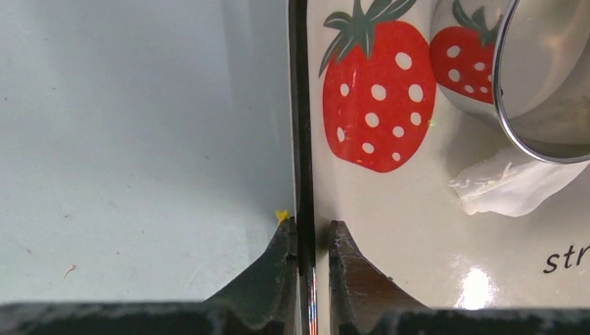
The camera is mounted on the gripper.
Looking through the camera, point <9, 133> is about 5 inches away.
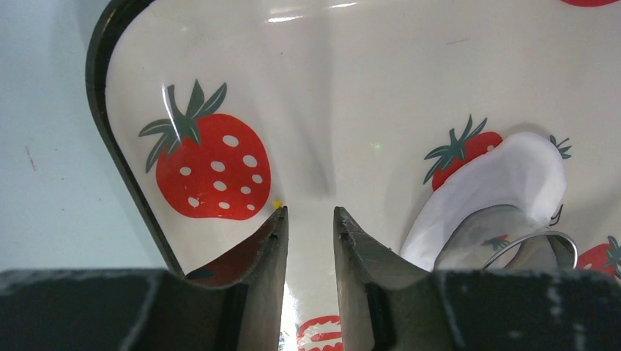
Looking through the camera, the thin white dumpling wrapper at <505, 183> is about 7 inches away.
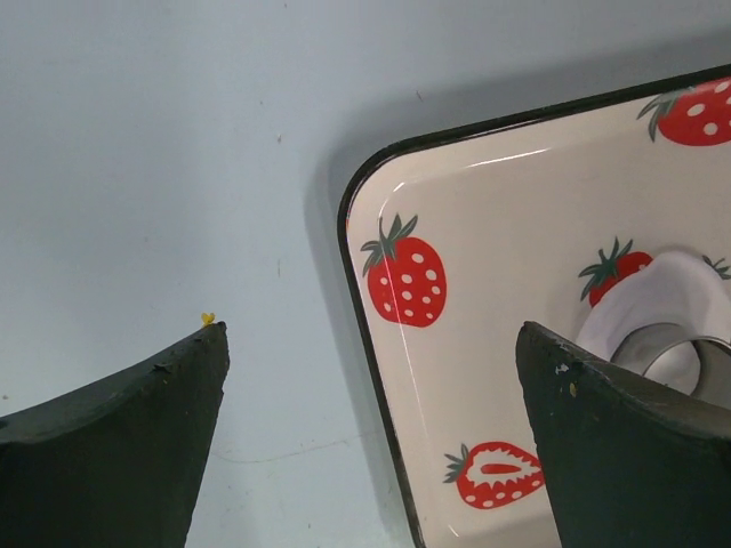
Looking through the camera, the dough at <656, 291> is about 11 inches away.
